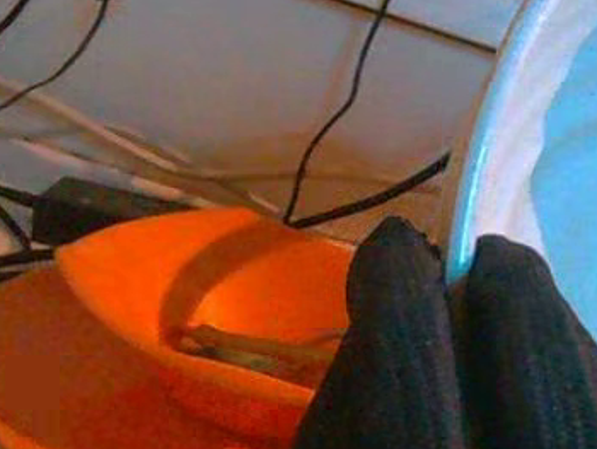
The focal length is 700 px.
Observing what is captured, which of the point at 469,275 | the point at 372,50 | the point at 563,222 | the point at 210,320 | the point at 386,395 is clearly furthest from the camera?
the point at 372,50

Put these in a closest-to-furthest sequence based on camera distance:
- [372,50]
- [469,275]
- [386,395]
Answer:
[386,395], [469,275], [372,50]

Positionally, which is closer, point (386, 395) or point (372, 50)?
point (386, 395)

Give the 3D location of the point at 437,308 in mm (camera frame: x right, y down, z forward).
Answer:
(15, 9, 74)

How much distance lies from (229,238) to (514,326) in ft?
1.13

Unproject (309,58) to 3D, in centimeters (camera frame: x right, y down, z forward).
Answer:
(0.8, -11.1, 46.7)

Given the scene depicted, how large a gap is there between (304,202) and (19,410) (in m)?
0.24

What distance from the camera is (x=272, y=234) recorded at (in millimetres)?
420

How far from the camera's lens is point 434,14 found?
445 mm

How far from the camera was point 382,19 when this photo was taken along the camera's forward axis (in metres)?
0.45

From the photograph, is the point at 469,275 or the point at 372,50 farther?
the point at 372,50

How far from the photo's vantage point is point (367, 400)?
0.06 meters

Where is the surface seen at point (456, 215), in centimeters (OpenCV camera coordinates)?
(2.1, -0.1, 8.8)

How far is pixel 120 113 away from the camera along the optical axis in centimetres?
50.0

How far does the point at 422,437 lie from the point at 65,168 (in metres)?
0.49

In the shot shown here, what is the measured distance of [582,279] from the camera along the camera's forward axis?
0.14 metres

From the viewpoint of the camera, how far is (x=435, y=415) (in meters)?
0.06

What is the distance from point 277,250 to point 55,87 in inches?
8.31

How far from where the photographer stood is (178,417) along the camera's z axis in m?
0.31

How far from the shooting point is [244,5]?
0.47 meters

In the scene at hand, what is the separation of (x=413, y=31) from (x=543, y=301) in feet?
1.34

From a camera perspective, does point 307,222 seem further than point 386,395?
Yes

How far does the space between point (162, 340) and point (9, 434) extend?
91mm
